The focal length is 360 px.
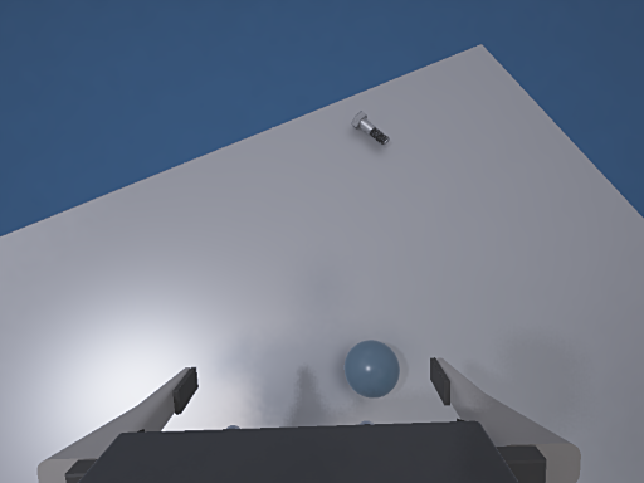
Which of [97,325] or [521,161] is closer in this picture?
[97,325]

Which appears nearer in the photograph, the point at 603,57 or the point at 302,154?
the point at 302,154

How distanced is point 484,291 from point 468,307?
0.075 ft

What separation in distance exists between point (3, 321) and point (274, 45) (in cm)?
123.0

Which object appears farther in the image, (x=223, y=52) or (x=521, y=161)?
(x=223, y=52)

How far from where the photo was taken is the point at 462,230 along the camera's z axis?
1.099ft

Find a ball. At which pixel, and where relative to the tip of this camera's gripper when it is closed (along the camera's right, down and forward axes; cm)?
[371, 369], offset (3.7, 3.0, 8.8)

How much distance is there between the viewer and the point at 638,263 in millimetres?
346

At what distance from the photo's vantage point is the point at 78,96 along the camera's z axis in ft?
3.519

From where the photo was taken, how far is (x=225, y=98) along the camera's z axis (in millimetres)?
1136

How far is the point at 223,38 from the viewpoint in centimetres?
122.8

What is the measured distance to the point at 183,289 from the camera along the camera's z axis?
0.930 ft

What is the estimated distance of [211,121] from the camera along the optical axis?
109.9 centimetres

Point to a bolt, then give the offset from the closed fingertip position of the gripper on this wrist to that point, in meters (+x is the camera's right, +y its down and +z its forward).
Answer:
[369, 128], offset (0.050, -0.166, 0.197)

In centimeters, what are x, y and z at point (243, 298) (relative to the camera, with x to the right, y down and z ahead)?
(-6.3, 4.6, 28.7)

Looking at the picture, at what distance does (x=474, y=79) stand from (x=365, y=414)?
14.62 inches

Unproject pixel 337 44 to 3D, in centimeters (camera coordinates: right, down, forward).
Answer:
(5.6, -70.2, 128.4)

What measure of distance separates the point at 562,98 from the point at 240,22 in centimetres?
120.0

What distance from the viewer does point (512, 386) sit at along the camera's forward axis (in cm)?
28.8
